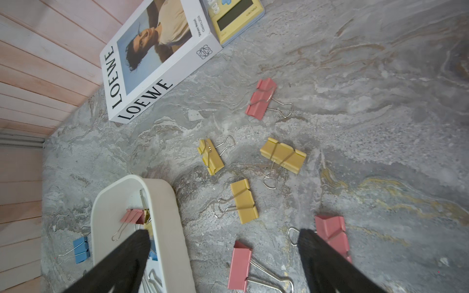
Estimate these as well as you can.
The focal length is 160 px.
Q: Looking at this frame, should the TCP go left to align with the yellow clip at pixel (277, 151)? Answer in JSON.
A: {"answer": false}
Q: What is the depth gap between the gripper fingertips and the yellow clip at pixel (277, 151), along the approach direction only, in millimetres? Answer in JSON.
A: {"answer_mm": 121}
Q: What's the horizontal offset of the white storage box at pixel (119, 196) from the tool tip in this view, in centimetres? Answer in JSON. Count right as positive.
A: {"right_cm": -20.7}
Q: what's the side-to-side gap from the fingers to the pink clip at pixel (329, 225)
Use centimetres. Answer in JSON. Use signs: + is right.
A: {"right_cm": 11.1}
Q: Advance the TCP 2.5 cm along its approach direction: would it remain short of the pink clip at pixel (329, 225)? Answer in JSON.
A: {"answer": true}
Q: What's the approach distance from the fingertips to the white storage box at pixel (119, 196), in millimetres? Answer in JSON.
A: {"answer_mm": 179}
